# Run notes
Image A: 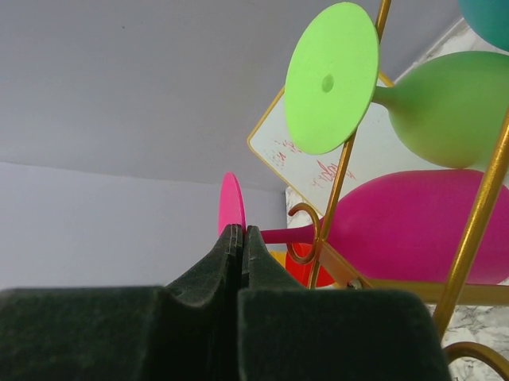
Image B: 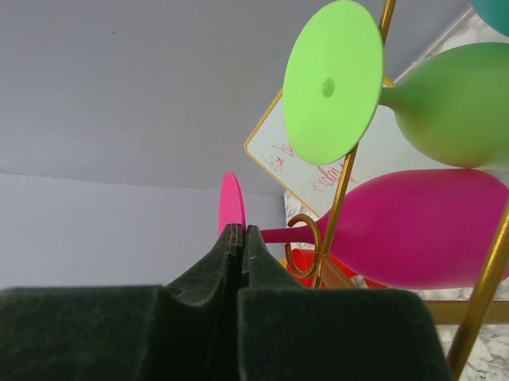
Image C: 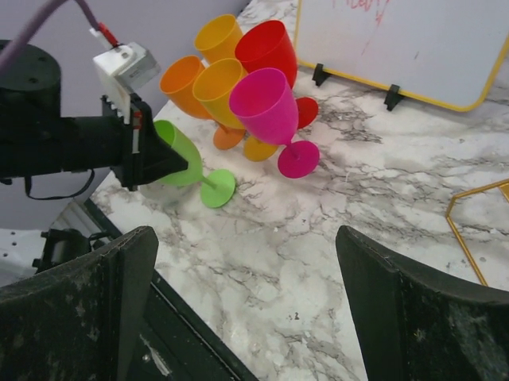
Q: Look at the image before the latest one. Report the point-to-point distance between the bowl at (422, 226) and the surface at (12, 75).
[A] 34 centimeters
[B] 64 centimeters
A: B
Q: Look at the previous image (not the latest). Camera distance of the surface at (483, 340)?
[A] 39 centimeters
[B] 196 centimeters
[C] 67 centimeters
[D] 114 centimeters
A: A
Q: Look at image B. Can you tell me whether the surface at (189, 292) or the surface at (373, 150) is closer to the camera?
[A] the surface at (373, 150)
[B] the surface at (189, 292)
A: B
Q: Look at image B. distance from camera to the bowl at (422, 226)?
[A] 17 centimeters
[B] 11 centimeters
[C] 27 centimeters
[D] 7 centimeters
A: A
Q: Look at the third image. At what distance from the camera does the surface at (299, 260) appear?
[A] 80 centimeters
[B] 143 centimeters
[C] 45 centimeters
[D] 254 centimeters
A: C
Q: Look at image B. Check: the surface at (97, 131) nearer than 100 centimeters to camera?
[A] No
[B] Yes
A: B
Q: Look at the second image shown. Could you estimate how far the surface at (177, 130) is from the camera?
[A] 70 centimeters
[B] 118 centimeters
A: A
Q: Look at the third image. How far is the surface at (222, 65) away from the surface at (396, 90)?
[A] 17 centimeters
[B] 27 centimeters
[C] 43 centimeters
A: B
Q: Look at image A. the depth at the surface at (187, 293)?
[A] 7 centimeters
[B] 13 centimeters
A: A
